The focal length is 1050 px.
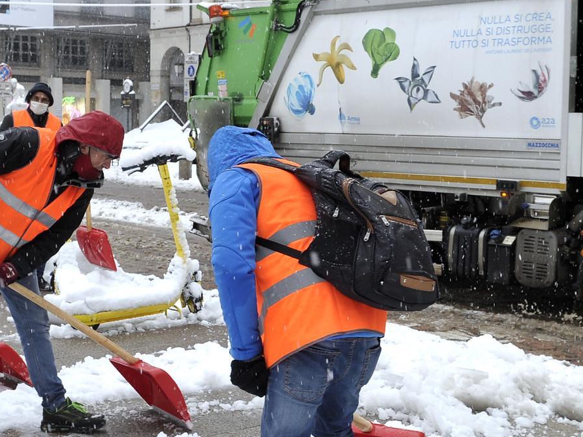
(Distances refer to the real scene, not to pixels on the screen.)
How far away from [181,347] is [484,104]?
3.77 meters

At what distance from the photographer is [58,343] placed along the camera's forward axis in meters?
7.69

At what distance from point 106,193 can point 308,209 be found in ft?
62.1

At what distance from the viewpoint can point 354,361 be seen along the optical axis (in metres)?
3.44

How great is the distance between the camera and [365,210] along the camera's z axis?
3186mm

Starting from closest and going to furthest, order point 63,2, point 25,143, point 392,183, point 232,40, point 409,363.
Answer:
point 25,143 < point 409,363 < point 392,183 < point 232,40 < point 63,2

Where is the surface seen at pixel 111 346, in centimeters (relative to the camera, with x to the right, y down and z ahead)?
(-101, 72, 580)

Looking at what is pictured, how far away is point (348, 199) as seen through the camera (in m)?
3.21

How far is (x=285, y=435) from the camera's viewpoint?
3.25 meters

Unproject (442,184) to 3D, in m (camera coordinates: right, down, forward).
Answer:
(1.42, -0.32, 9.95)

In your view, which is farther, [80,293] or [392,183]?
[392,183]

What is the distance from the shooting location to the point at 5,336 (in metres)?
8.01

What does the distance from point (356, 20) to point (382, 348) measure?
185 inches

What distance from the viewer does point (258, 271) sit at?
11.0ft

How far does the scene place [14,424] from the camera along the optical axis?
18.5ft

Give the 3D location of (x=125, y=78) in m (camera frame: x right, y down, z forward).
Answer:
(-8.86, -7.47, 55.77)

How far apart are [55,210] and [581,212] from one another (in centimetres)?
513

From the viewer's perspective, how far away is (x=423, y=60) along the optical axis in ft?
33.0

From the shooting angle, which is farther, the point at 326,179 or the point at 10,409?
the point at 10,409

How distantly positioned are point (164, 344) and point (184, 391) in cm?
142

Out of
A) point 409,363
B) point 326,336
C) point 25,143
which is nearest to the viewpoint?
point 326,336

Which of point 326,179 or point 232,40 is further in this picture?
point 232,40

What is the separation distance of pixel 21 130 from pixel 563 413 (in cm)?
338
